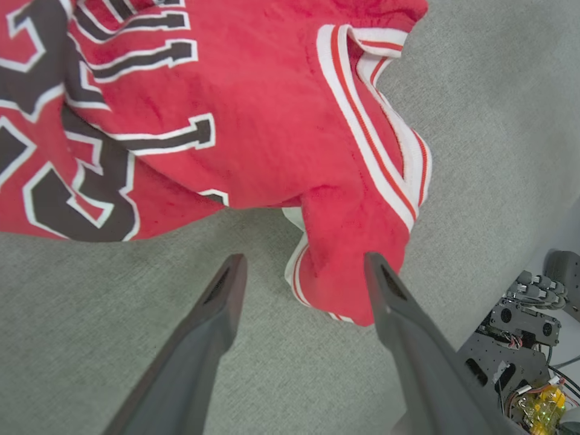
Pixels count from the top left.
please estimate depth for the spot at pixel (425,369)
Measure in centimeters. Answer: 6.2 centimeters
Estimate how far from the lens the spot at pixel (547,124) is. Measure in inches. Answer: 10.4 inches
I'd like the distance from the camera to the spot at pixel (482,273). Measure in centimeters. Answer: 24.2 centimeters
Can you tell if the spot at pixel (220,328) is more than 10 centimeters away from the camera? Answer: no
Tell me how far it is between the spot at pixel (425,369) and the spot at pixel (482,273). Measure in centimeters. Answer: 22.6 centimeters
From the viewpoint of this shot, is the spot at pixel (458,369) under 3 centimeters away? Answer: no
